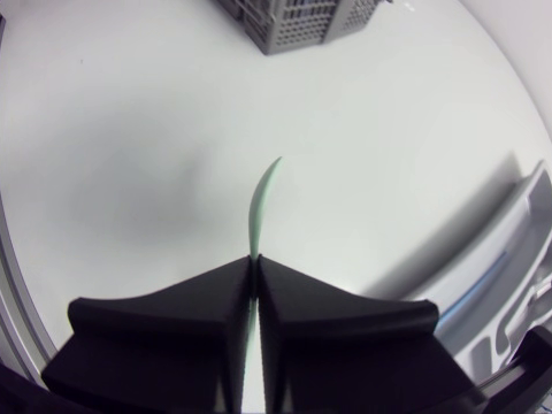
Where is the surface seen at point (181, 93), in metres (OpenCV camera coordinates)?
(-0.083, -0.100, 0.206)

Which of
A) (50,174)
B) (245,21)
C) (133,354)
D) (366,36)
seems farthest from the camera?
(366,36)

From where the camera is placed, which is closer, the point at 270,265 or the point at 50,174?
the point at 270,265

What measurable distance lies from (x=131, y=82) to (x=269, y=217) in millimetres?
182

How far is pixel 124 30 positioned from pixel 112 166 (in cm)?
17.0

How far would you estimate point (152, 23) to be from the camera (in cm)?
21.4

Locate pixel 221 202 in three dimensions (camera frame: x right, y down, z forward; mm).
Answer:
(-42, -3, 197)

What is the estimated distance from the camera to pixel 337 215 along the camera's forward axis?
20.9 cm

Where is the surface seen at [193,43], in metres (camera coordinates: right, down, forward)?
(-0.081, -0.165, 0.217)

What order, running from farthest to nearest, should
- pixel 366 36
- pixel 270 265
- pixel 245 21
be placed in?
pixel 366 36, pixel 245 21, pixel 270 265

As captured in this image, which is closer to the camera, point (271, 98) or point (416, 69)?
point (271, 98)

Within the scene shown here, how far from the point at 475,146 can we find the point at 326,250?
0.244m

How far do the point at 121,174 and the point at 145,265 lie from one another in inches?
3.05

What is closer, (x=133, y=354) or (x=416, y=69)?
(x=133, y=354)

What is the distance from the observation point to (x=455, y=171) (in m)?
0.240

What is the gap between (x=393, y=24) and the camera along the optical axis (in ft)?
0.878

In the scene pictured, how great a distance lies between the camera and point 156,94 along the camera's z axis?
0.202 metres

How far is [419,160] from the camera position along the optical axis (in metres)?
0.232

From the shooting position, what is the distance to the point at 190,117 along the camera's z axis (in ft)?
0.668

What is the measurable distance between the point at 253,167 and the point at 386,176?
0.121 m

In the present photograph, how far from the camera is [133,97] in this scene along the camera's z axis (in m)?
0.199

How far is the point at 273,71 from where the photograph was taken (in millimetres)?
223

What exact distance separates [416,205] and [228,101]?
19.7 cm
